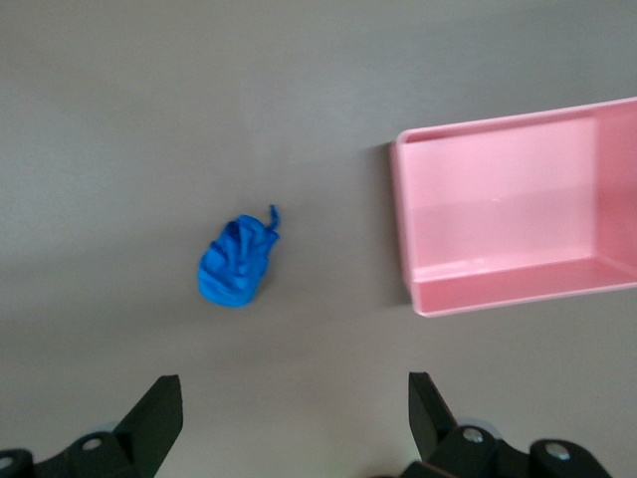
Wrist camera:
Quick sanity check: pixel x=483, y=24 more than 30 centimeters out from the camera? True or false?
True
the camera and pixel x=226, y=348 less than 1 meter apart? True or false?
True
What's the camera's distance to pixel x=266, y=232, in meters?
Around 0.558 meters
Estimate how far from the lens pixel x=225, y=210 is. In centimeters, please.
Around 57.1 centimeters
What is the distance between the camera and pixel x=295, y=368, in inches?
Around 24.7 inches
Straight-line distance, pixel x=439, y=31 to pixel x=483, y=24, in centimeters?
Around 6.0 centimeters
